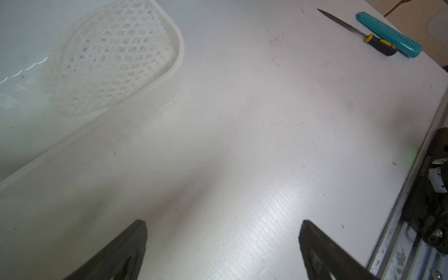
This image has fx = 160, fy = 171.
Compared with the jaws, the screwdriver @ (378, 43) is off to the right.
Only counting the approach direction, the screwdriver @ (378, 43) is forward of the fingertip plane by 29 cm.
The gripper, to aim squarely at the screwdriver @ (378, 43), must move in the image up.
